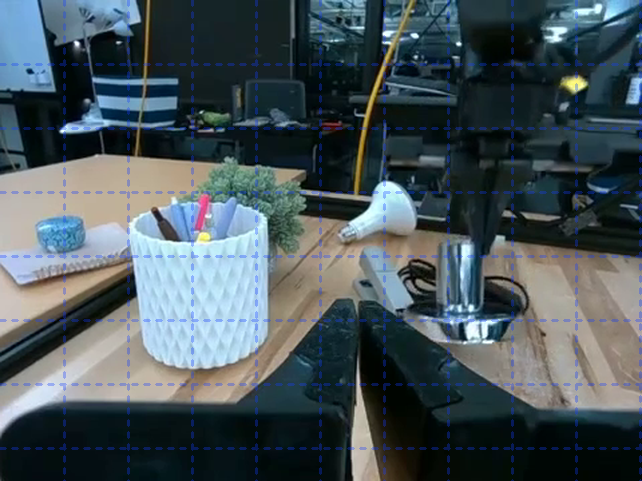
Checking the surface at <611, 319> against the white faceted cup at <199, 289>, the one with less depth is the white faceted cup at <199, 289>.
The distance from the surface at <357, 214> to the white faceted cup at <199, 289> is 47.6cm.
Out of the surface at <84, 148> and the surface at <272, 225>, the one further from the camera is the surface at <84, 148>.
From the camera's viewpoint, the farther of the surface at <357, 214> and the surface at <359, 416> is the surface at <357, 214>.
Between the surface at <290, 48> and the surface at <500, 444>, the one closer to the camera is the surface at <500, 444>.
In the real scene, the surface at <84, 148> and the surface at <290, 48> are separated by 168.9cm, point to point.
